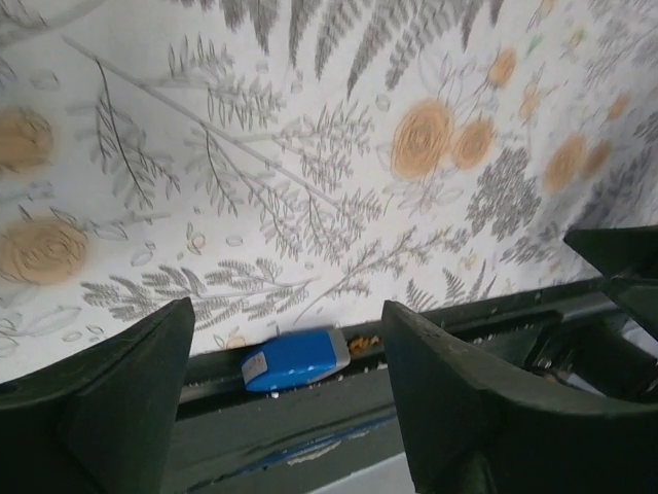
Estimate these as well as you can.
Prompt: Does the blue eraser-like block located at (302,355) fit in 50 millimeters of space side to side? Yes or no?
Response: Yes

